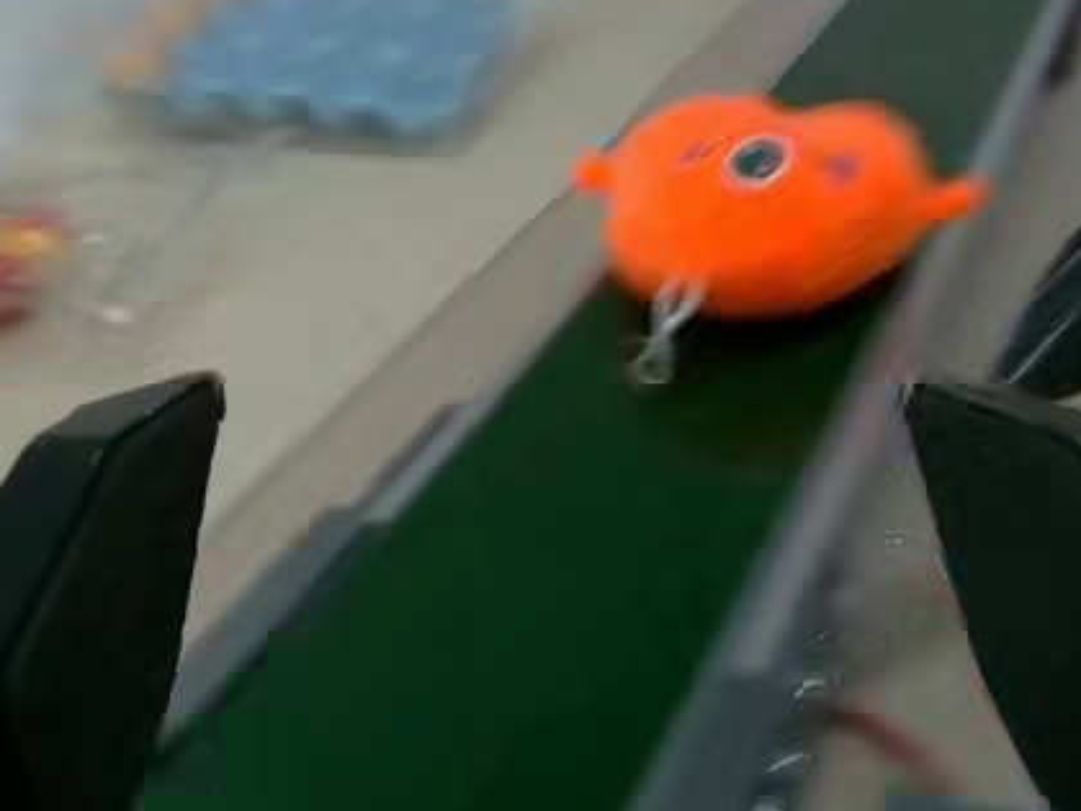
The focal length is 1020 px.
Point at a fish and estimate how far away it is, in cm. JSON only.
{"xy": [763, 207], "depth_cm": 24.6}
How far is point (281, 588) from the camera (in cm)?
22.1
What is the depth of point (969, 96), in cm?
35.1
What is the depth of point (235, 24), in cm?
61.6
